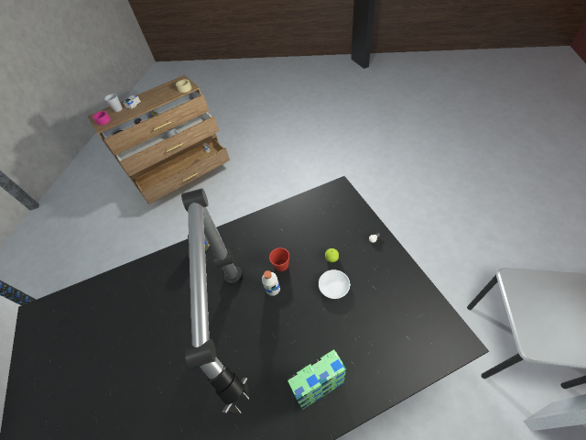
Estimate the distance from the camera to the surface at (189, 87). I need it in metres. 2.31
Estimate how far from the lens the box at pixel (318, 379) is. I need it in metres. 0.88
What distance separates the bowl at pixel (334, 284) from the camera (metres)? 1.28
Which of these two is further from the camera: the surface at (315, 384), the cup at pixel (279, 258)? cup at pixel (279, 258)
Checking: how far is the bottle at pixel (270, 283) from my camera right now (metres)? 1.21
Depth-wise, the surface at (430, 177) or the surface at (309, 254): which comes first? surface at (309, 254)
The surface at (378, 235) — depth (metres)? 1.39
